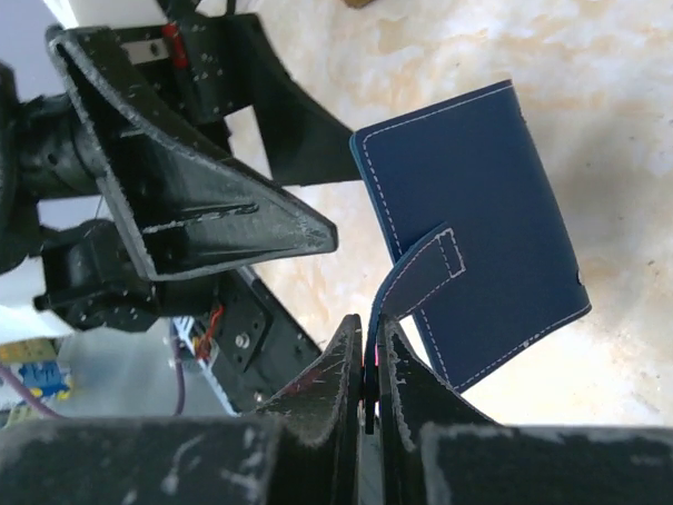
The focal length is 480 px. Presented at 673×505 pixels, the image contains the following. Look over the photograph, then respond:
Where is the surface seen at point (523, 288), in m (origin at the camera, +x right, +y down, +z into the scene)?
(0.070, 0.014, 0.174)

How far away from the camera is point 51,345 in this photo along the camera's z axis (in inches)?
32.97

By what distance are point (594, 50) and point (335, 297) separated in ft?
0.827

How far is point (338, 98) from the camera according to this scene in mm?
402

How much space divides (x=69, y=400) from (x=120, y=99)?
0.731 m

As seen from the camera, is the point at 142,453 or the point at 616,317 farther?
the point at 616,317

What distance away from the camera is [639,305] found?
23.8cm

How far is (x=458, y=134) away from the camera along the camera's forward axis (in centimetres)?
17.2

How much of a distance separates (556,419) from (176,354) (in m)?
0.419

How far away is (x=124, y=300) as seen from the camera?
0.408 m

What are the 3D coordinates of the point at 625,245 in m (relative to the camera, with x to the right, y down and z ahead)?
(0.156, -0.004, 0.244)

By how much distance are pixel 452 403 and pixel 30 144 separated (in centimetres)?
25.5

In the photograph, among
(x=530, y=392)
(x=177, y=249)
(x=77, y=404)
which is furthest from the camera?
(x=77, y=404)

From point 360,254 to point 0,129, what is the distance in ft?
0.762

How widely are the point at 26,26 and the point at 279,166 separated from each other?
0.452 m

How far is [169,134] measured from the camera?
191 mm

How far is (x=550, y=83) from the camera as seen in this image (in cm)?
27.7

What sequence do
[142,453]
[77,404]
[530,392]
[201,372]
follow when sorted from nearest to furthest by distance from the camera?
[142,453]
[530,392]
[201,372]
[77,404]

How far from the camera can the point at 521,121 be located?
18.3 cm

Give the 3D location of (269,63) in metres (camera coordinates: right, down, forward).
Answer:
(-0.037, -0.105, 0.274)

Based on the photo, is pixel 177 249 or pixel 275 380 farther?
pixel 275 380

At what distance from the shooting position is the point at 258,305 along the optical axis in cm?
45.4

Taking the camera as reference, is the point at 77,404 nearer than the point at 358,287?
No
